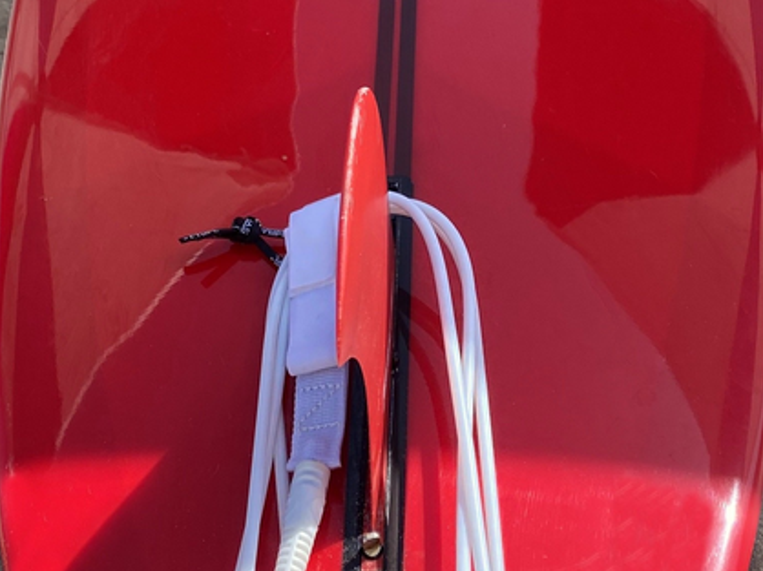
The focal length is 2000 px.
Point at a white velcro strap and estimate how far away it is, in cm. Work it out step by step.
Position in the image: (313, 287)
Edge pixels: (305, 374), (316, 199)
Apparent span = sqrt((316 - 305)^2 + (374 - 199)^2) = 175 px
Actual span ≈ 11.0 cm
Depth = focal length * actual span / apparent span = 2000 * 11.0 / 175 = 125.7 cm
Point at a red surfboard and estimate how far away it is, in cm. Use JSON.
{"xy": [513, 30], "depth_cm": 151.3}
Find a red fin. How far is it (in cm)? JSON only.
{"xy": [365, 280], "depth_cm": 115.0}
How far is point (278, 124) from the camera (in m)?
1.455
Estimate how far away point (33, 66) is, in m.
1.512
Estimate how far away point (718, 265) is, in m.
1.465
